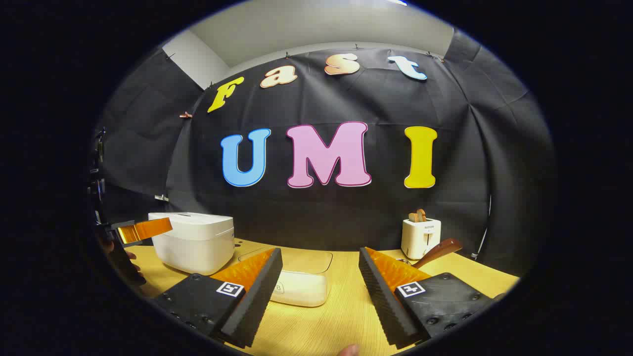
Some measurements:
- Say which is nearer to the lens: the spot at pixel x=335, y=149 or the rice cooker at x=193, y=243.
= rice cooker at x=193, y=243
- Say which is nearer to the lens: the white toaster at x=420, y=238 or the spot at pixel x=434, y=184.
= white toaster at x=420, y=238
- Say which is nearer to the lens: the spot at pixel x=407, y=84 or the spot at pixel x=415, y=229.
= spot at pixel x=415, y=229
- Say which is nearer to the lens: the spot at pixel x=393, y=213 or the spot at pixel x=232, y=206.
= spot at pixel x=393, y=213
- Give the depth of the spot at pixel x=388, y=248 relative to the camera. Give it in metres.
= 0.65
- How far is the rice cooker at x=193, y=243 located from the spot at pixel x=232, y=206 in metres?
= 0.52
